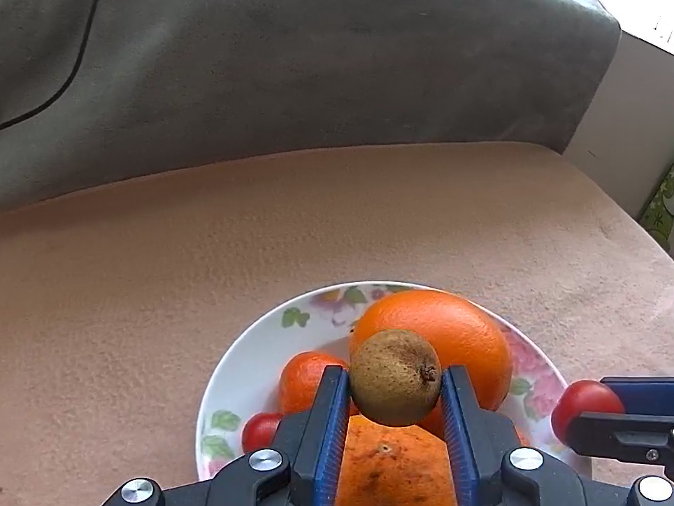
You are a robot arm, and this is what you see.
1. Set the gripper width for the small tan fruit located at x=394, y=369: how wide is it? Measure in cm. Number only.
2.4
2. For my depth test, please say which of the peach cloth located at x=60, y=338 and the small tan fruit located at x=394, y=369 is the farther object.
peach cloth
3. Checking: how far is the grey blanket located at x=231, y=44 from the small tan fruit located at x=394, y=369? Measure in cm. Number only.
23.9
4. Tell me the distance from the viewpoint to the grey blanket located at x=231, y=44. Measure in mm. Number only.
238
